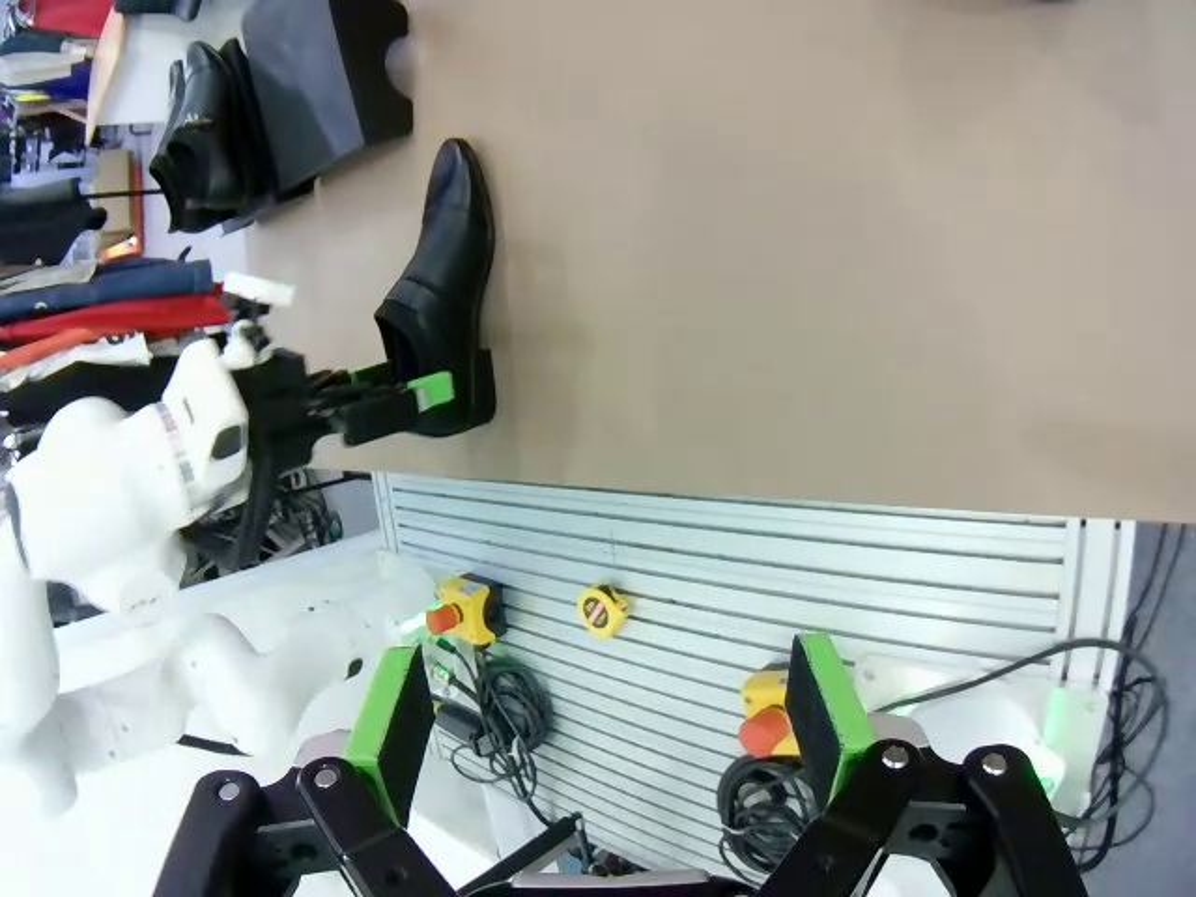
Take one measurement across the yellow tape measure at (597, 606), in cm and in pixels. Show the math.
True span: about 5.6 cm
Edges: (583, 594), (619, 625)
Span in the image = sqrt((619 - 583)^2 + (625 - 594)^2) = 48 px
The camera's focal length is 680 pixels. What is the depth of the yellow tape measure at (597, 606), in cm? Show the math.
Depth = focal length * true span / span in the image = 680 * 5.6 / 48 = 79.3 cm
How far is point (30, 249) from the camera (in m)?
1.28
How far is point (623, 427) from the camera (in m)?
0.54
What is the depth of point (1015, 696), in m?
0.48
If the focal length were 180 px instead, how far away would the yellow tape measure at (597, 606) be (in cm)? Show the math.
Depth = focal length * true span / span in the image = 180 * 5.6 / 48 = 21.0 cm
